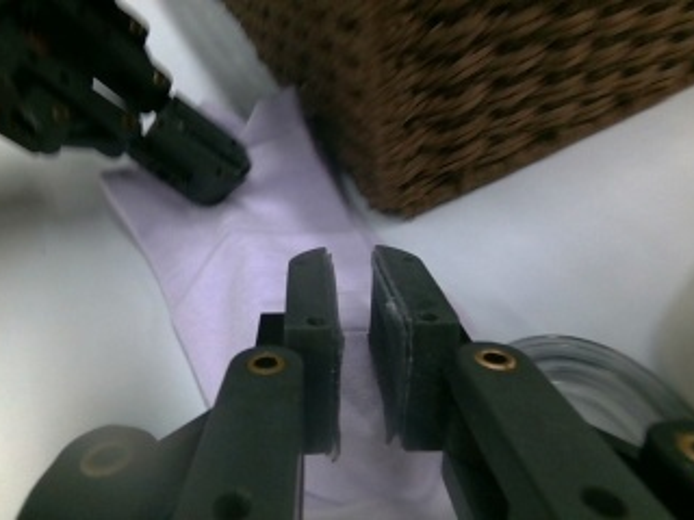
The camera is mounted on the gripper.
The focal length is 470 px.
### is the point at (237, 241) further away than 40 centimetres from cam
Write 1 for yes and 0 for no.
0

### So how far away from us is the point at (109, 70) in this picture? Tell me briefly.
Looks like 16.8 centimetres.

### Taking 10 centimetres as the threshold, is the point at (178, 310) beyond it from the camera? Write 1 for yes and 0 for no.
1

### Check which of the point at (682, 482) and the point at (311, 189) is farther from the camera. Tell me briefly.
the point at (311, 189)

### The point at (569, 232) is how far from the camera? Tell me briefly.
It's roughly 17.2 centimetres from the lens.

